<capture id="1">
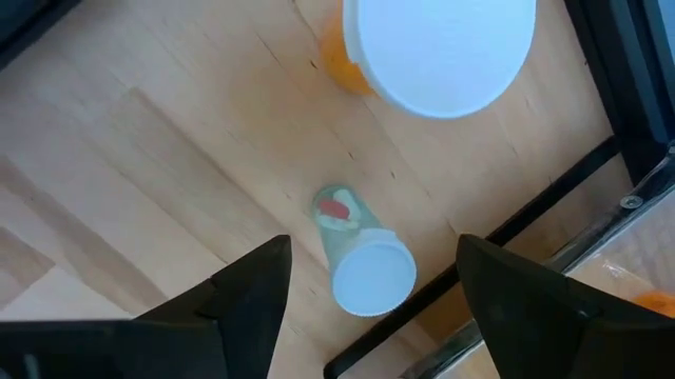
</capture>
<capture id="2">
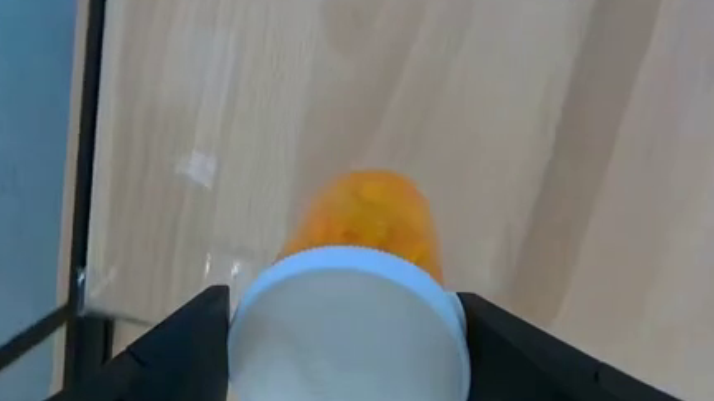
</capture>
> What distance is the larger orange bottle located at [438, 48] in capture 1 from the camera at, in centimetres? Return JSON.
{"answer_cm": 7.7}
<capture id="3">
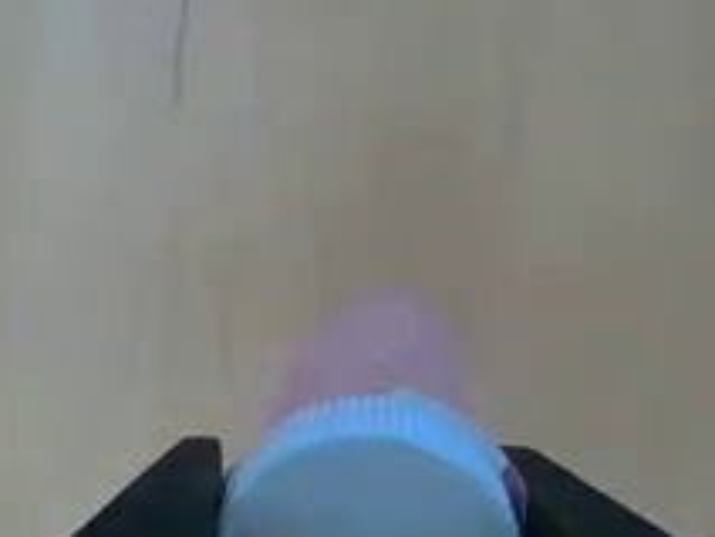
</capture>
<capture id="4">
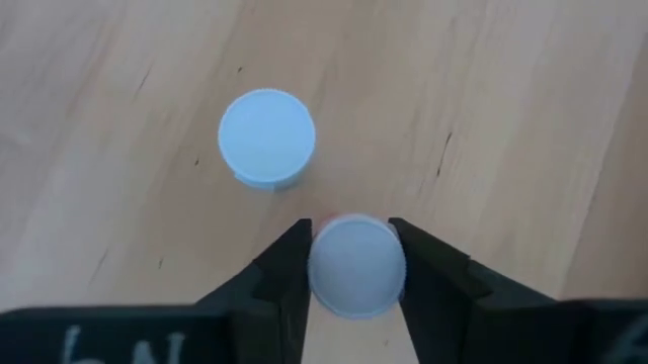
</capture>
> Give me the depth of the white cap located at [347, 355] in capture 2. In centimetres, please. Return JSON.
{"answer_cm": 9.7}
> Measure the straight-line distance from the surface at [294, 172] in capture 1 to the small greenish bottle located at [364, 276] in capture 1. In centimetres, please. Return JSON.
{"answer_cm": 6.5}
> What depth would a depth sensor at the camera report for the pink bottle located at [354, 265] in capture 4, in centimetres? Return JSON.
{"answer_cm": 8.3}
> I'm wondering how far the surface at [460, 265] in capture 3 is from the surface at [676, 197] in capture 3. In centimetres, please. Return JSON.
{"answer_cm": 4.2}
